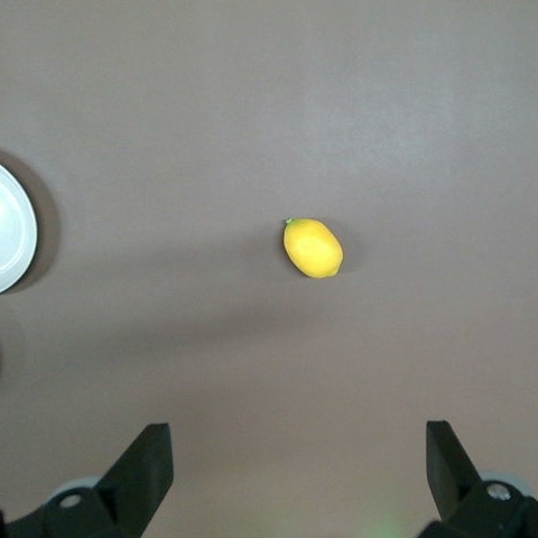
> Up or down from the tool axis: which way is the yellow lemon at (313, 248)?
up
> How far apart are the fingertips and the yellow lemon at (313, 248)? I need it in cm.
about 40.1 centimetres
